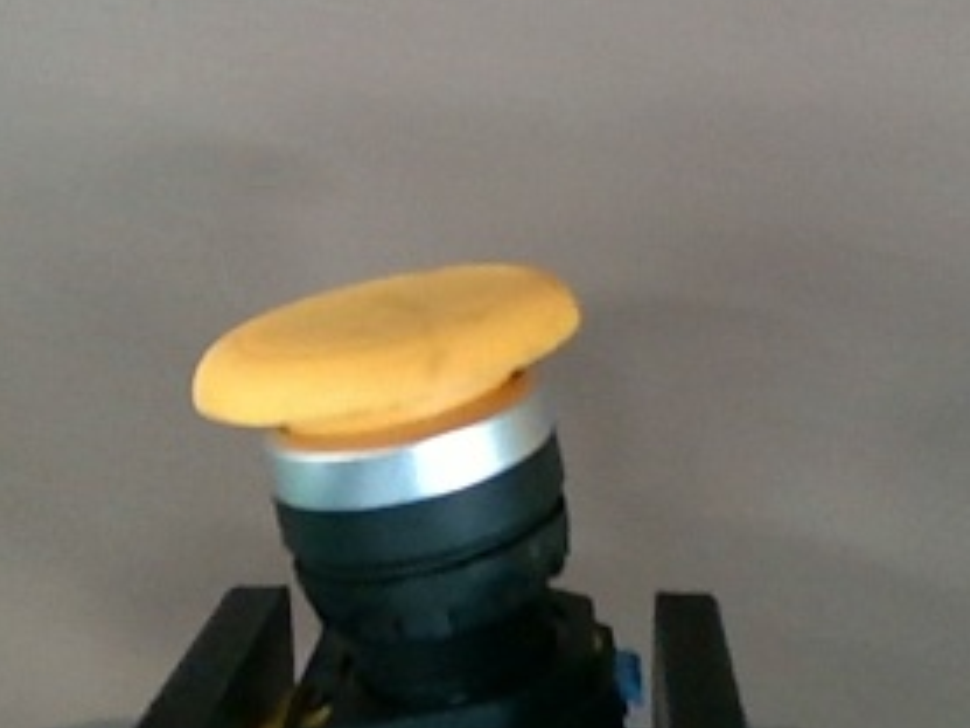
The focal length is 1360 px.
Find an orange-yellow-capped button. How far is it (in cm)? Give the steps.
Location: (358, 362)
Edge pixels: (196, 408), (580, 312)
Span in pixels = sqrt((580 - 196)**2 + (408 - 312)**2) = 396 px
True span ~ 4.1 cm
Depth = focal length * true span / span in pixels = 1360 * 4.1 / 396 = 14.1 cm
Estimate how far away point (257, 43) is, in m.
0.20
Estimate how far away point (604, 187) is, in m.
0.20
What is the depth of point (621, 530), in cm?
21.1
